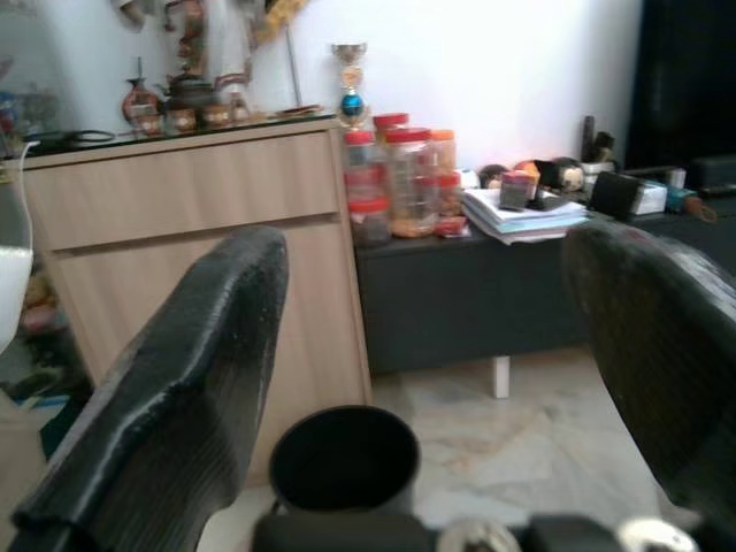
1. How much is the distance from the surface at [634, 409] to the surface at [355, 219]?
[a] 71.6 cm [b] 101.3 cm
b
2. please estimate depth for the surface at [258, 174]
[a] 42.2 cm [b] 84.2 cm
b
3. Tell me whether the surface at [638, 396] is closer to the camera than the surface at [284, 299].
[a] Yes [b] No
a
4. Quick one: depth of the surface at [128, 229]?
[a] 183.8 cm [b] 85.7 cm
b
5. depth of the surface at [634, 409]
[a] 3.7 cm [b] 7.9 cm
b
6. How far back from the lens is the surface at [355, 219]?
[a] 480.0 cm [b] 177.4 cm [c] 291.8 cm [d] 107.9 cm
d
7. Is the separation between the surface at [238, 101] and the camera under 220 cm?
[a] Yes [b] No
a
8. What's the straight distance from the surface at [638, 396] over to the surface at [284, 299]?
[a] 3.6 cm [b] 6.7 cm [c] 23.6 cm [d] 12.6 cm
b
